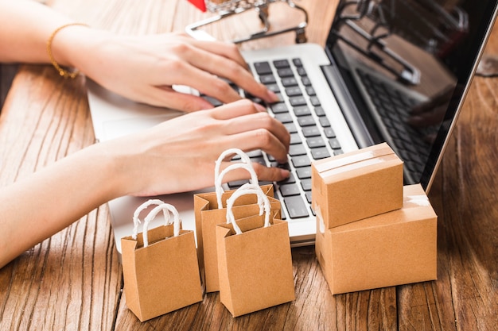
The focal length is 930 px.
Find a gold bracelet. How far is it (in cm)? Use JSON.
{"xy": [51, 55], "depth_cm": 116.0}
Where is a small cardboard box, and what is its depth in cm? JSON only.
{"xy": [382, 248], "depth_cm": 82.7}
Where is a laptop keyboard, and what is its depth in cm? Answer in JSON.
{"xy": [300, 129], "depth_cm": 104.8}
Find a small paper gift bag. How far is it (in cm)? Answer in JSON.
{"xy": [217, 215], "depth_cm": 81.7}
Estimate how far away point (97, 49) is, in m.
1.106
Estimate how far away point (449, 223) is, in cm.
93.5
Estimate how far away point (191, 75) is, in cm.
106.1
